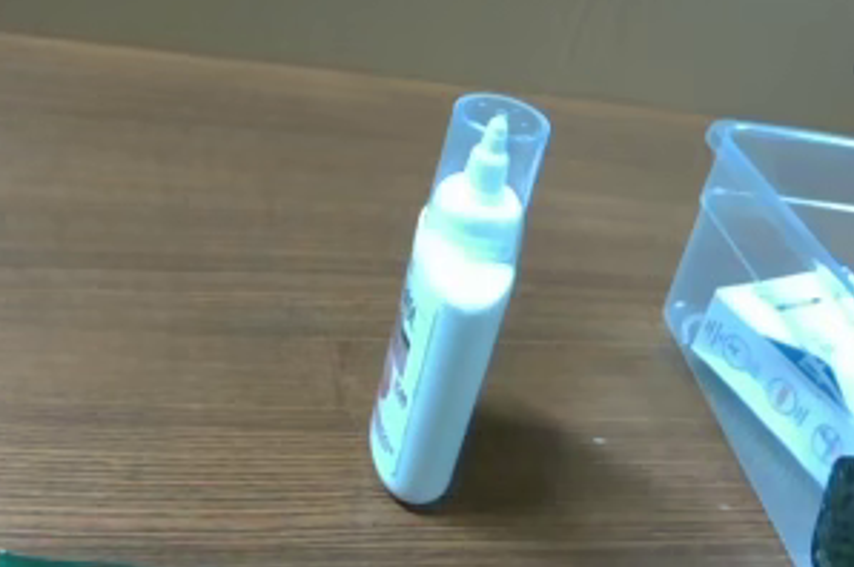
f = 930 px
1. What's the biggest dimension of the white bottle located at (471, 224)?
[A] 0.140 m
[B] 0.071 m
[A] 0.140 m
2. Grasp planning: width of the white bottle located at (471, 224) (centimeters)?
3.0 cm
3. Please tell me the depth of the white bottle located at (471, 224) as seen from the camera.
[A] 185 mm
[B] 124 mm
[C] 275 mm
[C] 275 mm
